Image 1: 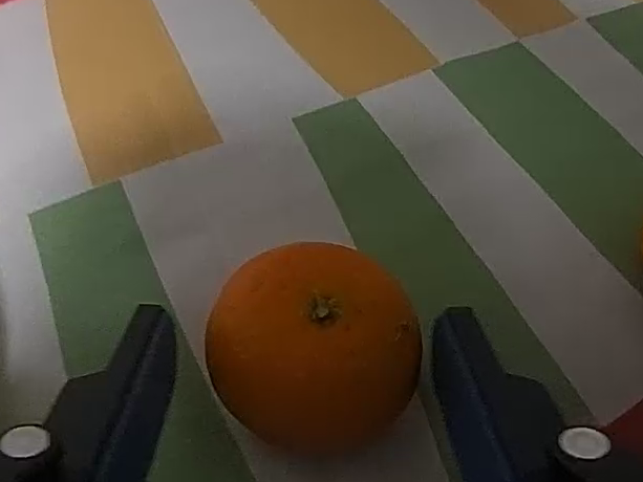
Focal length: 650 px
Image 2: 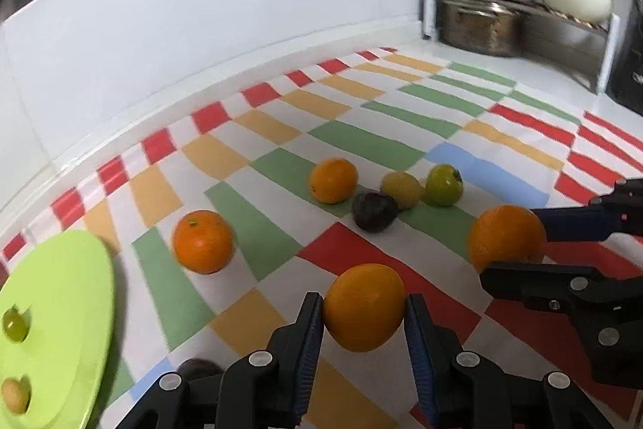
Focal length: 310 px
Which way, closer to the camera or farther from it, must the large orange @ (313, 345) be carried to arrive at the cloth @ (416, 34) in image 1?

Farther.

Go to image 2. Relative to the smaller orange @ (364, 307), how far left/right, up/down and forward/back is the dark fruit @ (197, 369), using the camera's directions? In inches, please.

3.0 inches to the left, 1.4 inches down, 0.2 inches forward.

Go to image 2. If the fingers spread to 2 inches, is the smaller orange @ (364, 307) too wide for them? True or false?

False.

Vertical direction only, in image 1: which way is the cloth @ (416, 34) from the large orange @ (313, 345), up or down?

Up.

